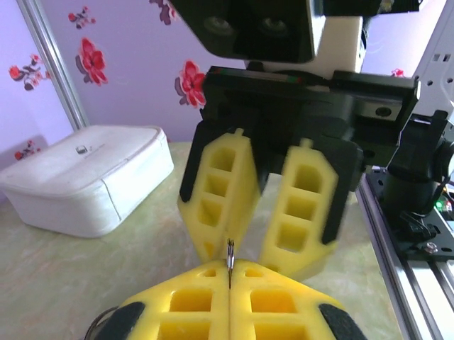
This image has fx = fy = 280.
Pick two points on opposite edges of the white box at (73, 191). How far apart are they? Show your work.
Physical size: about 29.4 cm
Edges: (21, 218), (167, 144)
Size in the image = sqrt((167 - 21)^2 + (218 - 144)^2) = 164 px
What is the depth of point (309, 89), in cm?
12.1
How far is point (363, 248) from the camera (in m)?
0.365
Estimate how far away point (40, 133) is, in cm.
70.8
